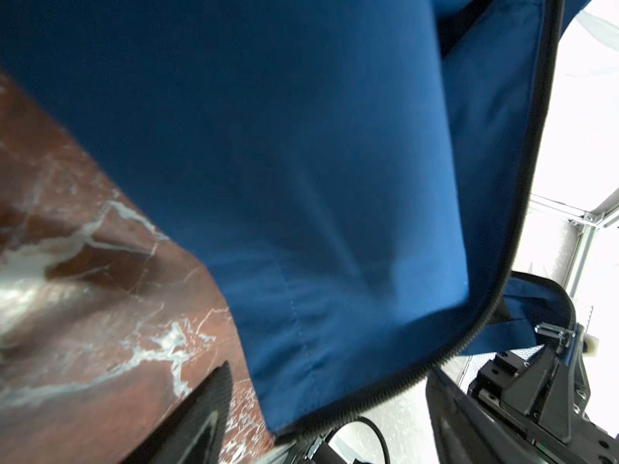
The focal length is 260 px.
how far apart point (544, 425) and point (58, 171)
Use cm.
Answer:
31.8 centimeters
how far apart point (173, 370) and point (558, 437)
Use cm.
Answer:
27.4 centimeters
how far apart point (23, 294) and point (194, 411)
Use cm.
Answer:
5.3 centimeters
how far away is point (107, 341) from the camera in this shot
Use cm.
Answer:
9.6 centimeters
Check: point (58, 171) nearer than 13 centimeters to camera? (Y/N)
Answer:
Y
